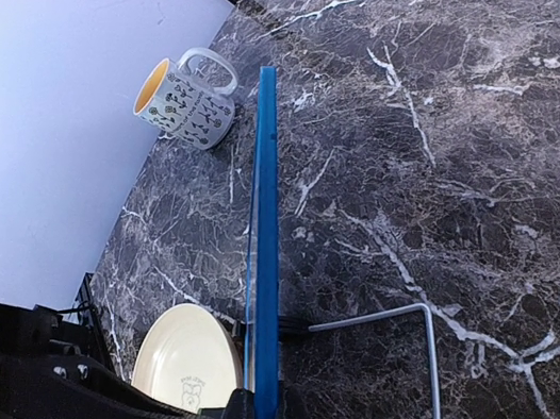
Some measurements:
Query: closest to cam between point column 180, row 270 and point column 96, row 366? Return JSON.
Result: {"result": "point column 96, row 366"}
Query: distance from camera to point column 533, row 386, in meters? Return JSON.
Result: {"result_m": 0.152}
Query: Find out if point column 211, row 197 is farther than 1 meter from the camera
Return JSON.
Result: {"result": false}
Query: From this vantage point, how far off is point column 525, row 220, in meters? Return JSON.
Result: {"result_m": 0.191}
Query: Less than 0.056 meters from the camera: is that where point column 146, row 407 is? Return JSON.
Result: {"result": false}
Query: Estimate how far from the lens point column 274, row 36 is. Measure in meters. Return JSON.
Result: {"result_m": 0.513}
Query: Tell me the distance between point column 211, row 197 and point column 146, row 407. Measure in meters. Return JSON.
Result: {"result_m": 0.345}
